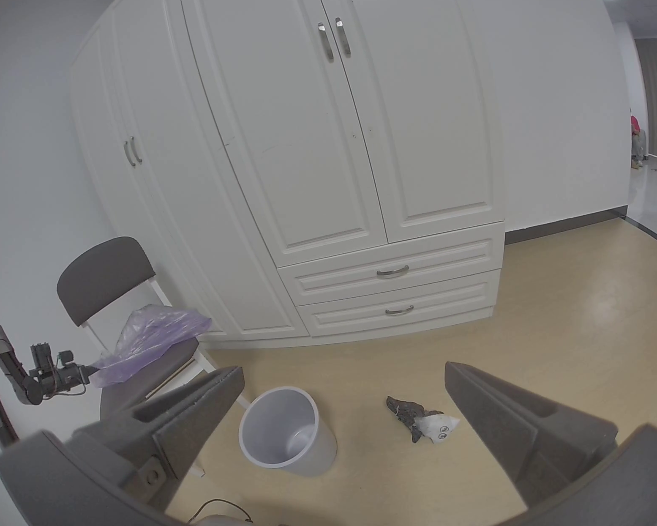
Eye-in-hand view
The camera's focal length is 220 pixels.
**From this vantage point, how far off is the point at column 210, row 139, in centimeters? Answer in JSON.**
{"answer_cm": 57.2}

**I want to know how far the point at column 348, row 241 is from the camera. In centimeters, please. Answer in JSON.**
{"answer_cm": 69.0}

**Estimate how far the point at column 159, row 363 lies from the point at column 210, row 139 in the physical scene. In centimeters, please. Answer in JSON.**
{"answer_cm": 66.6}

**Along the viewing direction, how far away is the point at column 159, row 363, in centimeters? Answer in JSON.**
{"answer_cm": 48.7}

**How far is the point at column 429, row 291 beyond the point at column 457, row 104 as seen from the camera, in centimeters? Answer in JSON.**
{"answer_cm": 30.7}

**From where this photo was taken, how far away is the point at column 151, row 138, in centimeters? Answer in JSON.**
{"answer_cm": 57.9}

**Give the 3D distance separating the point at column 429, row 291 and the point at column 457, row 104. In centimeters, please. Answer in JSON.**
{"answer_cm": 60.4}

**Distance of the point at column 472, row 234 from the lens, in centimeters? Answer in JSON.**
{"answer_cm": 61.2}

